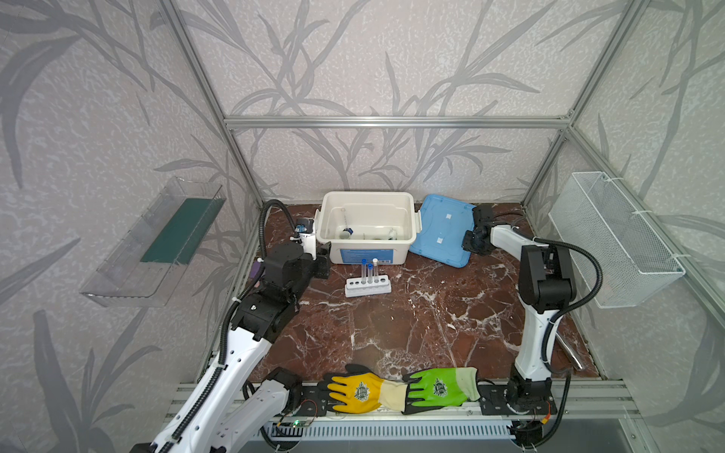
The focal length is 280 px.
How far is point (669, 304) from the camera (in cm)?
66.3
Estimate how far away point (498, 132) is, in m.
1.036
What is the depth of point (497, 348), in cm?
85.3
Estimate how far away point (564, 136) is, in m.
0.990
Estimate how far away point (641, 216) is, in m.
0.695
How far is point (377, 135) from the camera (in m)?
1.044
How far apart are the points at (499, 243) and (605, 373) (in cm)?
55.1
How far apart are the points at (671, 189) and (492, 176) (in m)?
0.589
